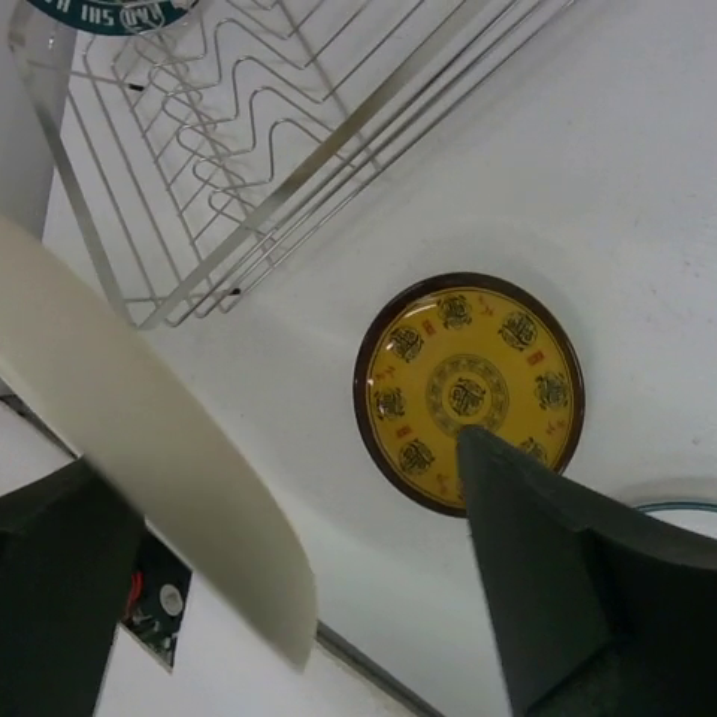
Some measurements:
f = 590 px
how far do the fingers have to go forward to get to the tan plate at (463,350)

approximately 16.2 centimetres

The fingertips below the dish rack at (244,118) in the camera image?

yes

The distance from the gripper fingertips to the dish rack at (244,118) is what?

approximately 39.2 centimetres

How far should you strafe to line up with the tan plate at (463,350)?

9.2 centimetres right

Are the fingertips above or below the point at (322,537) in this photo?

above

